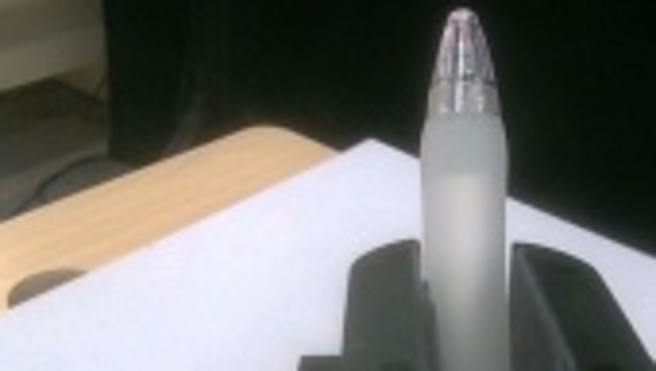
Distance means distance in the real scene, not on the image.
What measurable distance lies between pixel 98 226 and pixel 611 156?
0.586 metres

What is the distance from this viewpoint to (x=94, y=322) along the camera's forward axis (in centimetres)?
40.3

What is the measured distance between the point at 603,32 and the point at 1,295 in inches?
25.86

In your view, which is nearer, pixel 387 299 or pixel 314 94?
pixel 387 299

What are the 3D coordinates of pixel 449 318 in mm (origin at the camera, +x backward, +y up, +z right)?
(-89, -14, 13)

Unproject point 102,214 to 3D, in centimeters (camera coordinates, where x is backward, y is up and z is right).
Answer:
(-53.1, -1.9, -13.9)

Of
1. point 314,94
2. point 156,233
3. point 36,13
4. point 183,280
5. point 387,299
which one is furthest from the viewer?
point 36,13

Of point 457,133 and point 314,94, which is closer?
point 457,133

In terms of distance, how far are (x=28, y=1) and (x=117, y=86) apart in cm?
24.3

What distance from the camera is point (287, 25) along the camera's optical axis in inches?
51.42

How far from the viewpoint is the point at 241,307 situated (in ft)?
1.385

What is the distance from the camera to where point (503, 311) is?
0.091 meters

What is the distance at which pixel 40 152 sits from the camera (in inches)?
76.31

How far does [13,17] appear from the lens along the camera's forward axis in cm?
162.5

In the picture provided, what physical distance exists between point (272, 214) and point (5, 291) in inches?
5.97

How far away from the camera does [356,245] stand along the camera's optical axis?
0.479 m

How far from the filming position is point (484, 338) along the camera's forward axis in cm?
8.9

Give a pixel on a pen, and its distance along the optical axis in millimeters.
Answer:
(464, 264), 90 millimeters
